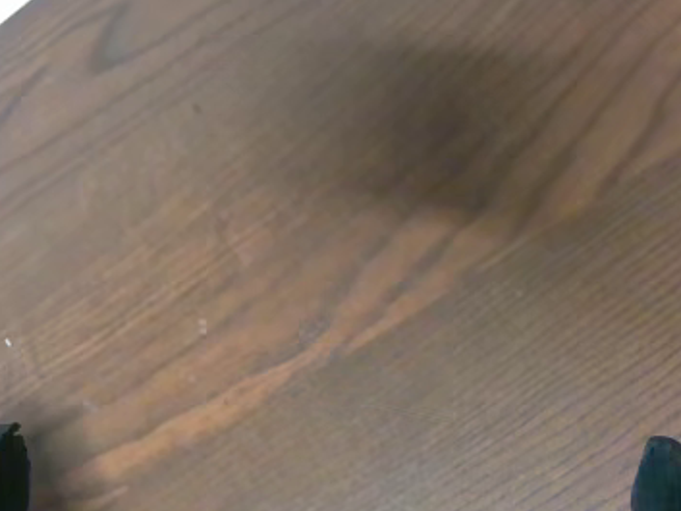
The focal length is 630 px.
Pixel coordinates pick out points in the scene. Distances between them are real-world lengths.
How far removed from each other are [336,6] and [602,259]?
20.8 cm

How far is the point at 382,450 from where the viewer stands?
0.294 meters

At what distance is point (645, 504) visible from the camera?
94mm

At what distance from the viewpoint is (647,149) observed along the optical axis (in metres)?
0.292

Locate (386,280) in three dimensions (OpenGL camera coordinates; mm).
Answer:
(23, -13, -314)

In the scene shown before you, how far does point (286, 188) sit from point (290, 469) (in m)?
0.148

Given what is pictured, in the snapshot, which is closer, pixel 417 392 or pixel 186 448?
pixel 417 392

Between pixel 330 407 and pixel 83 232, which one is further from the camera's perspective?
pixel 83 232

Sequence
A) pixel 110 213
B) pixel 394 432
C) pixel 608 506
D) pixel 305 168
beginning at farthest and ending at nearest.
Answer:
pixel 110 213
pixel 305 168
pixel 394 432
pixel 608 506

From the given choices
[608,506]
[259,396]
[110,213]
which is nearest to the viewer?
[608,506]

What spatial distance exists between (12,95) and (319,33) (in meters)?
0.230

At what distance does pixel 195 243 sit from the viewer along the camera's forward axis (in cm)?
35.5

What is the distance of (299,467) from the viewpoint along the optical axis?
0.304 metres

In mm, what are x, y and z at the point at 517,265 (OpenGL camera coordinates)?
(83, -5, -296)

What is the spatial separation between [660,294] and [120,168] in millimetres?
306

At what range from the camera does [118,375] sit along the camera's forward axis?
349 mm

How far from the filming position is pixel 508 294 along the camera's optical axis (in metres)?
0.294

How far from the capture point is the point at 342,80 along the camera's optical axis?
0.353 m

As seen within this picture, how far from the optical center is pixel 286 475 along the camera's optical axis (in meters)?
0.305

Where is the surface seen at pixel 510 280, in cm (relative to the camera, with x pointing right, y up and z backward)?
(7.9, -1.2, -29.6)

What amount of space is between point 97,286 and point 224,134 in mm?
118

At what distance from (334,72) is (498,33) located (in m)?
0.091

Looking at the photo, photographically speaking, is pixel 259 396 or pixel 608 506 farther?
pixel 259 396
